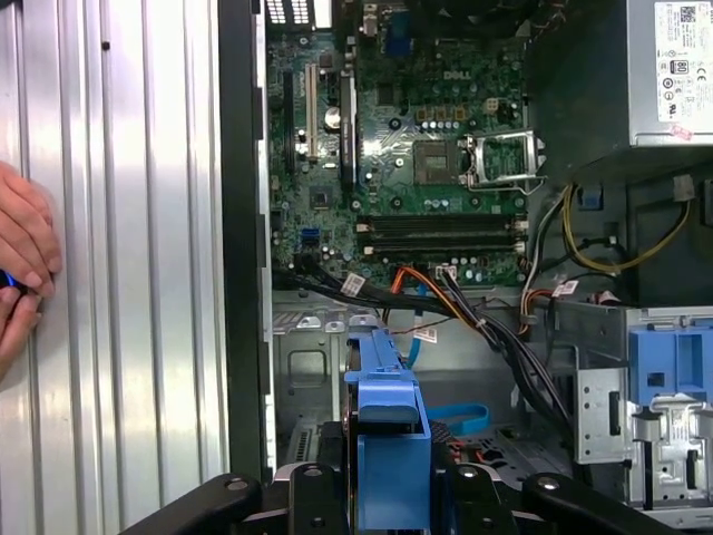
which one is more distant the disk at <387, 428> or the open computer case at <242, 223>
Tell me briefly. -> The open computer case is further away.
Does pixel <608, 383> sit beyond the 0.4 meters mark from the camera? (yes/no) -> no
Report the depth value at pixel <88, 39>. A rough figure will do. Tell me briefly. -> 0.43 meters.
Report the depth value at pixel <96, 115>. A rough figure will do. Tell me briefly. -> The depth is 0.43 meters.
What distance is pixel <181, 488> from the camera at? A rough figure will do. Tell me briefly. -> Pixel <181, 488> sits about 0.43 meters away.
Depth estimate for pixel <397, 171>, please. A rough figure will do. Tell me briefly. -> It's about 0.42 meters away.
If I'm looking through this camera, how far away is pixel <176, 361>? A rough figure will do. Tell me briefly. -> About 0.43 meters.
